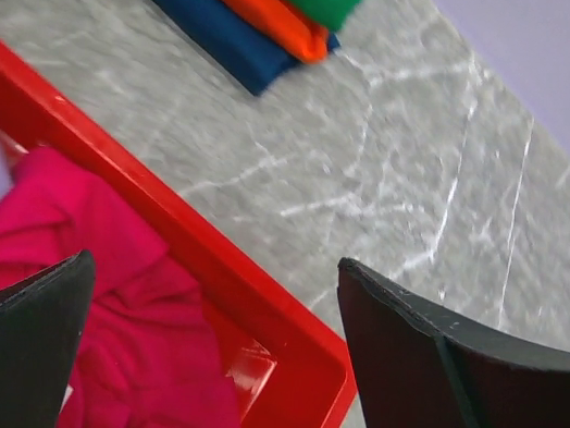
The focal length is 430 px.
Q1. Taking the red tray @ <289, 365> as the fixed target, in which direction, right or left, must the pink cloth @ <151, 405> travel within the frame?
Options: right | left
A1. right

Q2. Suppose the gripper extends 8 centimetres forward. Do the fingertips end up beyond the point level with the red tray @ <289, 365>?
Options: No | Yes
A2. Yes

